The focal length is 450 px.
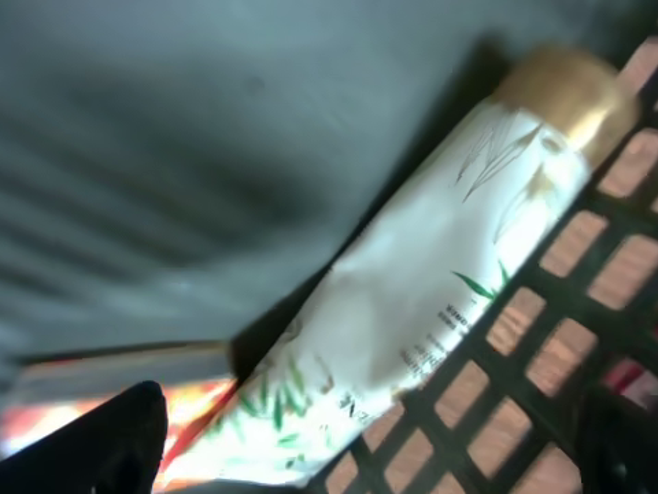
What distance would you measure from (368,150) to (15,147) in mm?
119

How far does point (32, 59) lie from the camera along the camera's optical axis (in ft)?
0.468

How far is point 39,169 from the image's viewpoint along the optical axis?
0.504ft

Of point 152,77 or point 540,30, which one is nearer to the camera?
point 152,77

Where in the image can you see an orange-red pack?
(102,398)

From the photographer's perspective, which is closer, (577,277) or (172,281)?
(577,277)

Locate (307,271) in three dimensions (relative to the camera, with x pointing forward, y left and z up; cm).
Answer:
(19.0, 0.9, -1.0)

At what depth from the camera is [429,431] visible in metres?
0.178

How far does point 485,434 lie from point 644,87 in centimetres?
14.4

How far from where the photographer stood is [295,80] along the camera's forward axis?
0.534ft

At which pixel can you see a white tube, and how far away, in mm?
(431, 288), 156 mm

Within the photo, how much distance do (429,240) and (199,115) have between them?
0.092 metres

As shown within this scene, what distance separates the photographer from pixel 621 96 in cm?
14.1

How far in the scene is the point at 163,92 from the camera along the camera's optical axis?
0.154 metres

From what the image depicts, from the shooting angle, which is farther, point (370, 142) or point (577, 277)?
point (370, 142)

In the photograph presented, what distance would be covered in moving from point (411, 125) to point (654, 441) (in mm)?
139

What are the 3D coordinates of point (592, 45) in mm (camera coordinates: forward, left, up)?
(176, -110, 84)

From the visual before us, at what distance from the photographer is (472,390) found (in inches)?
6.69

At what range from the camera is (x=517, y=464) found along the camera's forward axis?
0.145m
